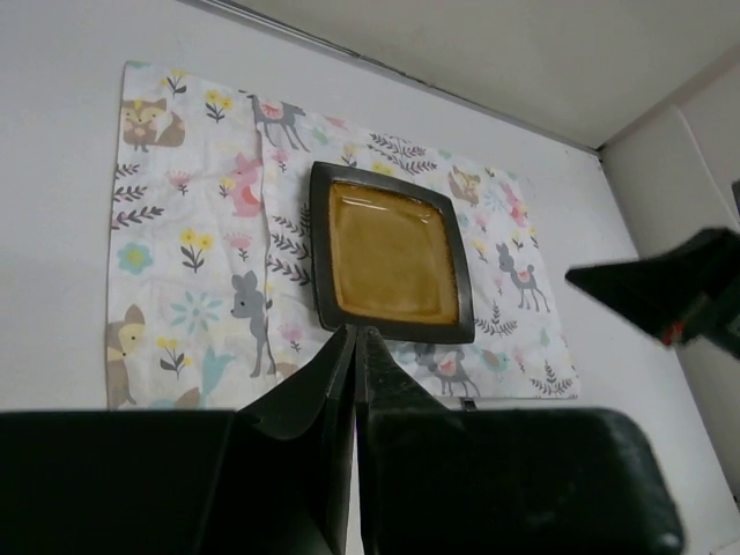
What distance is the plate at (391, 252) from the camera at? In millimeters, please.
Approx. 510 mm.
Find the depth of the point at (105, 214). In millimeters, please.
Approx. 369 mm.
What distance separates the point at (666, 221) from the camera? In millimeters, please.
Approx. 857 mm.
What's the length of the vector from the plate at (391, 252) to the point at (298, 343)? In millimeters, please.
Approx. 160 mm.
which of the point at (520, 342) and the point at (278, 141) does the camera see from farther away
The point at (520, 342).
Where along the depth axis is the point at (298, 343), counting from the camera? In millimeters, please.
Approx. 412 mm.
